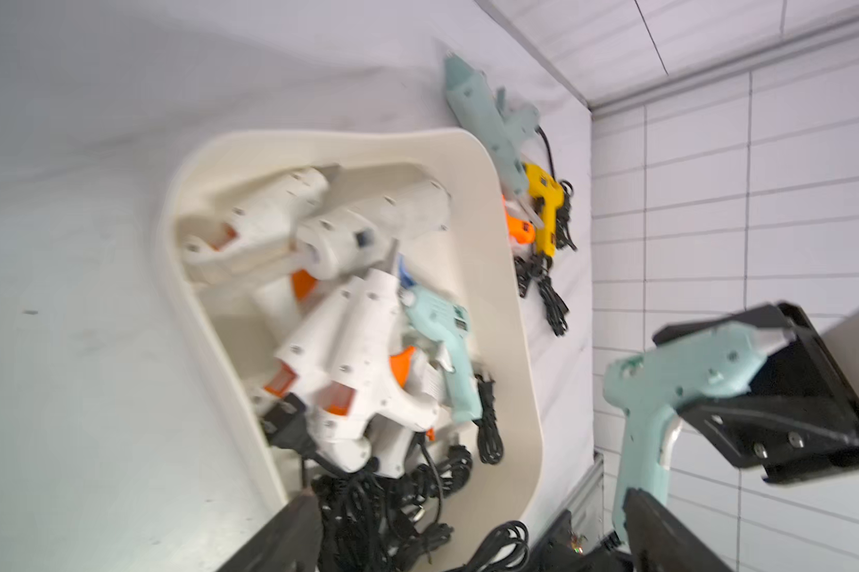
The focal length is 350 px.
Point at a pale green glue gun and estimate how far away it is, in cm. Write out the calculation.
Position in the image: (441, 321)
Edges: (425, 288), (481, 415)
Size in the image = √((481 - 425)² + (415 - 288)²) = 139 px
Actual size ≈ 12.7 cm
Distance = focal length × actual size / size in the image = 350 × 12.7 / 139 = 32.0 cm
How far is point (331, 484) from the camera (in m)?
0.257
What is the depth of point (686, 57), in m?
0.562
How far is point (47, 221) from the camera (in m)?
0.167
